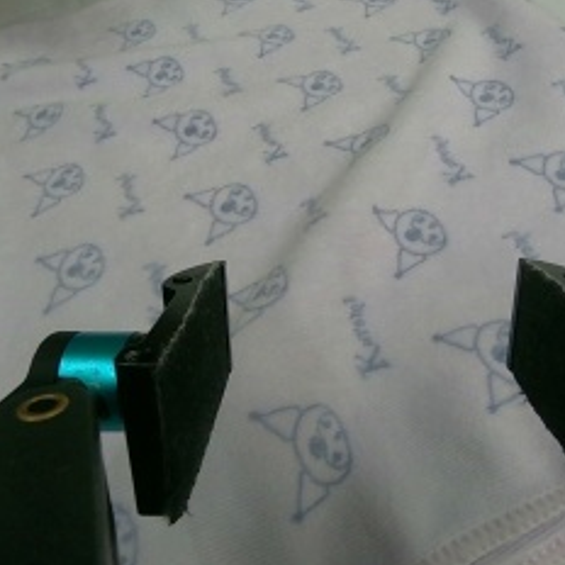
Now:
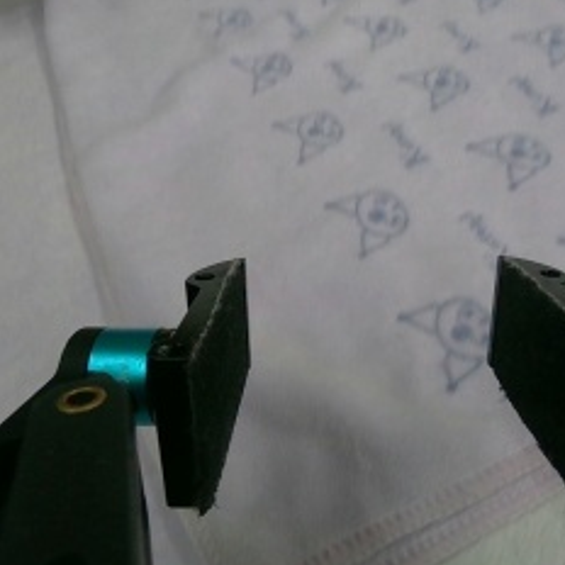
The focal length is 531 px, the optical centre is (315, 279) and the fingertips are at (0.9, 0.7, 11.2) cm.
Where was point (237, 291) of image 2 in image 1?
[215, 294]
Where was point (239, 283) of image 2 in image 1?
[218, 287]
